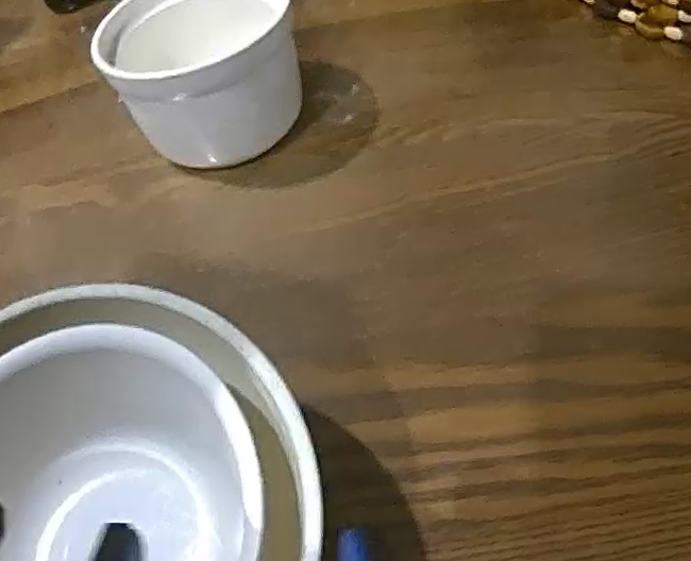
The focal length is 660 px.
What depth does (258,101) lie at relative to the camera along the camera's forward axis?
0.247m

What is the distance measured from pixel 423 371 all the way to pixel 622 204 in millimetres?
108

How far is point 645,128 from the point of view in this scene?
265 mm

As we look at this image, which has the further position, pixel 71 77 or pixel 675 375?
pixel 71 77

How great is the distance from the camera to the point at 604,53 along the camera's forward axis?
0.297m

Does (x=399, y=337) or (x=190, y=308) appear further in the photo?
(x=399, y=337)

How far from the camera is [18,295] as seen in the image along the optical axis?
0.824ft

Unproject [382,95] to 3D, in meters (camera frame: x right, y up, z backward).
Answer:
(0.018, 0.085, -0.291)

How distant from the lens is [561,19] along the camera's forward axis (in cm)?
31.5

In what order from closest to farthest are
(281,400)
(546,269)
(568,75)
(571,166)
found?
1. (281,400)
2. (546,269)
3. (571,166)
4. (568,75)

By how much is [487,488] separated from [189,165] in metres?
0.177

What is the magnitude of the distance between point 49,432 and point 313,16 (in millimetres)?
255

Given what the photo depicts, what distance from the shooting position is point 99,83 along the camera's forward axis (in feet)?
1.081

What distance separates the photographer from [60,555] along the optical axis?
0.582ft

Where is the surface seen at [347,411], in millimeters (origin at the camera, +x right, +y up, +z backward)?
(1, -42, -206)

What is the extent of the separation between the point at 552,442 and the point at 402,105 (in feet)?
0.530

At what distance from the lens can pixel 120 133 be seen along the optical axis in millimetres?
300

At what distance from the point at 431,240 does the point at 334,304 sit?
0.144 ft

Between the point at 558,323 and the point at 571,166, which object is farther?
the point at 571,166

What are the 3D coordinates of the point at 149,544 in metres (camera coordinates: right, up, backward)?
(-0.057, -0.078, -0.176)

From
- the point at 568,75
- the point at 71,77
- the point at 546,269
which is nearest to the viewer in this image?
the point at 546,269

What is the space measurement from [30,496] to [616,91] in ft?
0.960

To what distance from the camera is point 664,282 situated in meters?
0.220
